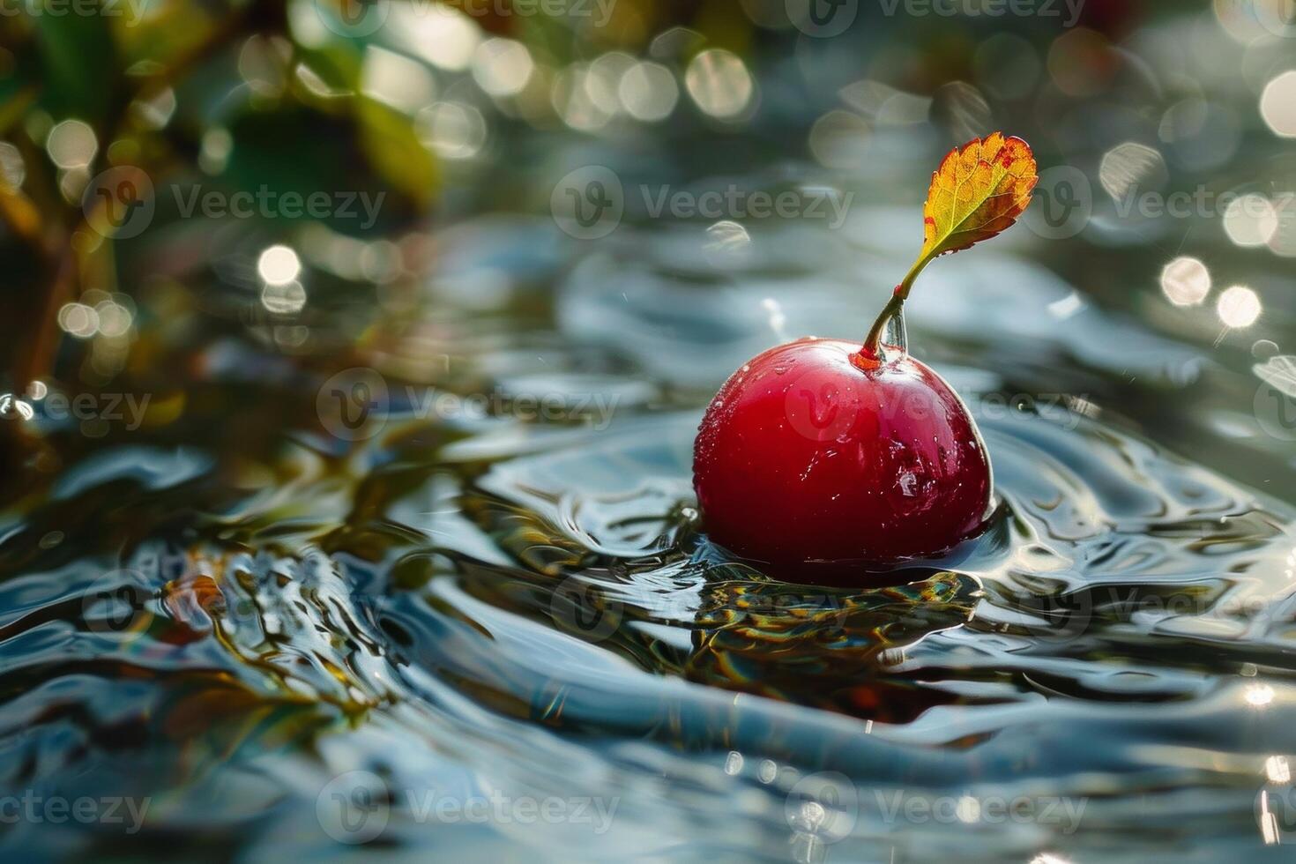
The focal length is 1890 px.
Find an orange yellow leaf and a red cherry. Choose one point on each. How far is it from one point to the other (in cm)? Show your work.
Orange yellow leaf: pixel (976, 193), depth ≈ 13.9 cm
Red cherry: pixel (838, 463), depth ≈ 14.2 cm
Gap in the image plane ≈ 2.2 cm
Depth gap = 14.2 - 13.9 = 0.3 cm
Distance = sqrt(gap in the image plane^2 + depth gap^2) = sqrt(2.2^2 + 0.3^2) = 2.2 cm
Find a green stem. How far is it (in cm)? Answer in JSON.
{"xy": [892, 309], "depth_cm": 14.5}
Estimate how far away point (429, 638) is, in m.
0.142
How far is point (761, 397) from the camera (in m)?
0.145
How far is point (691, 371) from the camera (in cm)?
19.5
